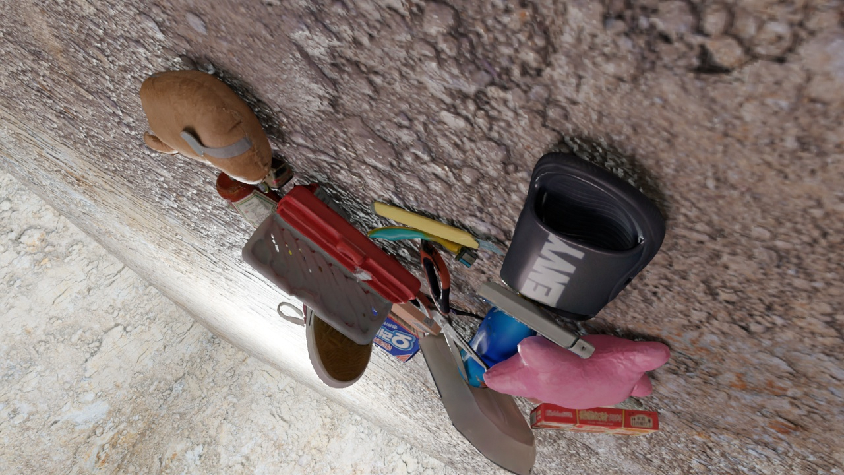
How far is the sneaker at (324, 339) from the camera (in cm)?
83.9
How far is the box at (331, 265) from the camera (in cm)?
73.7
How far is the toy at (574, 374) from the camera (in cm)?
68.4
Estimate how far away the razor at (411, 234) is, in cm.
68.8
